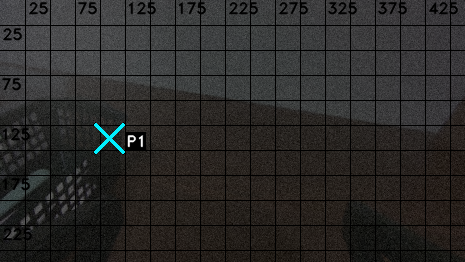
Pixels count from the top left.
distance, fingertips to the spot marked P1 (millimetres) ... 227
